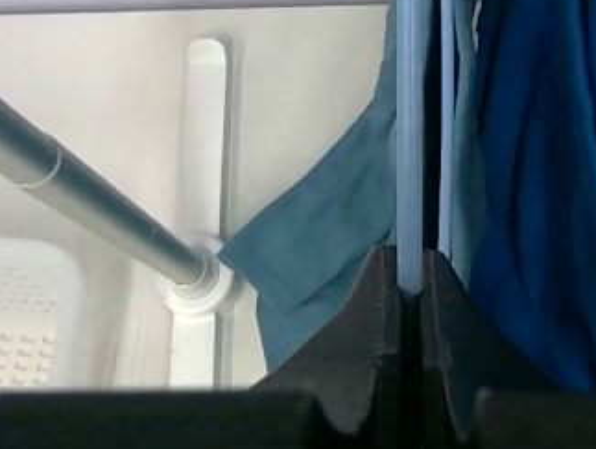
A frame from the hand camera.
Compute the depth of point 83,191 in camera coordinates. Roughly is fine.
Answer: Approx. 32 cm
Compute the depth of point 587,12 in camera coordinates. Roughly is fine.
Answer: Approx. 24 cm
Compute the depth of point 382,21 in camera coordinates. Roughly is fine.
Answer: Approx. 57 cm
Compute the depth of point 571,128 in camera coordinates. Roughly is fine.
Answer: Approx. 28 cm
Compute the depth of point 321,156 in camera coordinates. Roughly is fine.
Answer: Approx. 55 cm
